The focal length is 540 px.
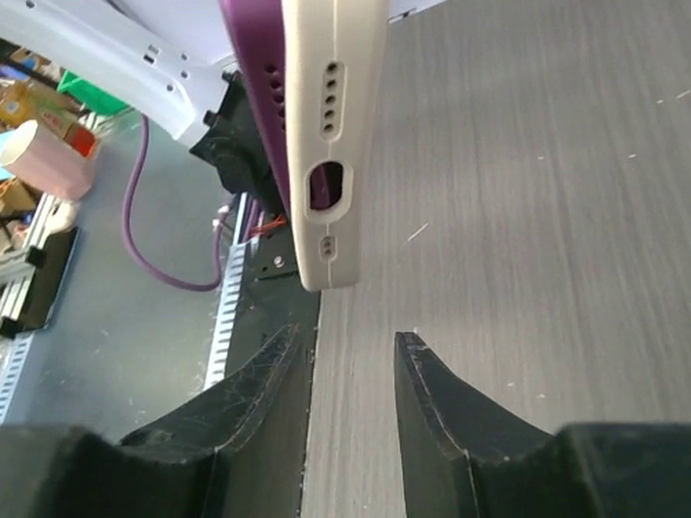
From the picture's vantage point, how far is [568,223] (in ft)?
1.40

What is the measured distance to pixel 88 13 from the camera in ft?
1.38

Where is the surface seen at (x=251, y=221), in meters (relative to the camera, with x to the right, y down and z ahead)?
(-0.107, -0.043, 0.625)

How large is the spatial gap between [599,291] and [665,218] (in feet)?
0.24

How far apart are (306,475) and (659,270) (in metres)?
0.31

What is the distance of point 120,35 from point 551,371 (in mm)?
417

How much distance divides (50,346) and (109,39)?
0.45 metres

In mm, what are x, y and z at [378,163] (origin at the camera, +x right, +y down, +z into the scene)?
(35, -100, 569)

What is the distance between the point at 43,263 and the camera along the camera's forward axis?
2.643 ft

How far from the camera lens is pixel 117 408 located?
0.59m

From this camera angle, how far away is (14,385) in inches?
27.92

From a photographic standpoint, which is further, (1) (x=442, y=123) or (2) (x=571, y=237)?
(1) (x=442, y=123)

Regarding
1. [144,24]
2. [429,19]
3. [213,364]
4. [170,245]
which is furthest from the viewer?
[144,24]

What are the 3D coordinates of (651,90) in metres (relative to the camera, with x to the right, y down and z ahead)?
(0.256, -0.141, 0.447)

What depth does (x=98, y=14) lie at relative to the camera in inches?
16.76

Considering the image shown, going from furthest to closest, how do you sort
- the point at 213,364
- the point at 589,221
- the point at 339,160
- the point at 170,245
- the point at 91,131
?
the point at 91,131 > the point at 170,245 > the point at 213,364 > the point at 589,221 > the point at 339,160

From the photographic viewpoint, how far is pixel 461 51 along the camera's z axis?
1.924 ft

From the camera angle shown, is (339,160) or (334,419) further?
(334,419)

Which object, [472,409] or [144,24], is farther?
[144,24]

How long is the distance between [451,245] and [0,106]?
726 millimetres

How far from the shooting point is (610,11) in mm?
510

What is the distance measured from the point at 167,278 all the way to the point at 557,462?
622mm

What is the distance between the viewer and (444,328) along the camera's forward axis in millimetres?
438
